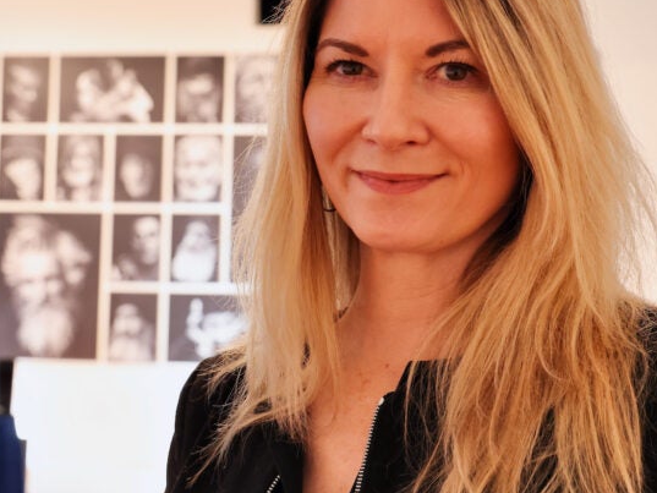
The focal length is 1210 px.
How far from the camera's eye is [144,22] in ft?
31.1

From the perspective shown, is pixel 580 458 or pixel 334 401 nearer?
pixel 580 458

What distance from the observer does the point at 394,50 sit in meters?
1.76

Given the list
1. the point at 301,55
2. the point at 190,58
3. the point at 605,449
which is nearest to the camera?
the point at 605,449

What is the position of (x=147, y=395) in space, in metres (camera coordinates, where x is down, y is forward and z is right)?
(1.15, 9.42, -1.40)

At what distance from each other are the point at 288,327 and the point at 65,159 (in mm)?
7882

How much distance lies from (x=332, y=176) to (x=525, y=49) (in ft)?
1.24

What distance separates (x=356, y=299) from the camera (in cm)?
204

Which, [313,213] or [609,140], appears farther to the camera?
[313,213]

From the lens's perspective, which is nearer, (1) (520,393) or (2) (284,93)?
(1) (520,393)

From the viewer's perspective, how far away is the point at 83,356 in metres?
9.52

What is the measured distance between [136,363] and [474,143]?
796 centimetres

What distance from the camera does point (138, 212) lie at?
31.2ft

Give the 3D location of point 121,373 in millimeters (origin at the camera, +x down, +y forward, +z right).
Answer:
(988, 9475, -1608)

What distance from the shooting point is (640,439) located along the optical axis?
1.53 meters

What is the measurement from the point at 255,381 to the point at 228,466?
0.52ft

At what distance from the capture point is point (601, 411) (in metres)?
1.56

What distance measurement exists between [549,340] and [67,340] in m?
8.25

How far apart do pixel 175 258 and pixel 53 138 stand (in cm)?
139

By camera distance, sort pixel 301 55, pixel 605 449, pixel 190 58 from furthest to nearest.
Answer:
pixel 190 58, pixel 301 55, pixel 605 449

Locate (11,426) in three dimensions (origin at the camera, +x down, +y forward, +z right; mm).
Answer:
(663, 4511, -1170)

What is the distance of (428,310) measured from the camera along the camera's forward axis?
1.90 meters

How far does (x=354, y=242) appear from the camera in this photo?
2.12 meters
